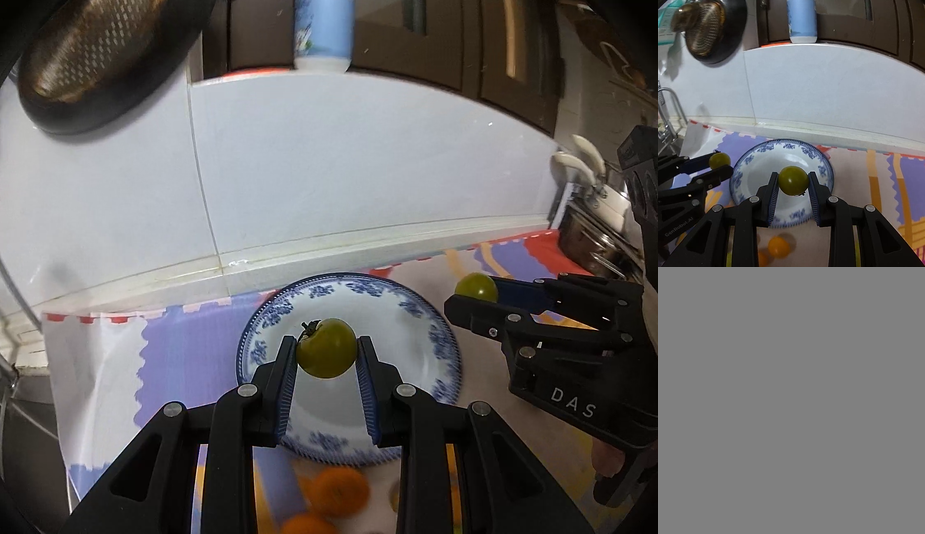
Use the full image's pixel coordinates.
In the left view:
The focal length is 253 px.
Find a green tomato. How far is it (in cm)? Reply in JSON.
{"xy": [327, 354], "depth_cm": 10.5}
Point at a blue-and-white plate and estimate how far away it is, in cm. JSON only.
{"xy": [436, 341], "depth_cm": 24.0}
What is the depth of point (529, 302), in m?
0.115
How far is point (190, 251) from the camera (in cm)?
25.0
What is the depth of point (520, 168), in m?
0.320
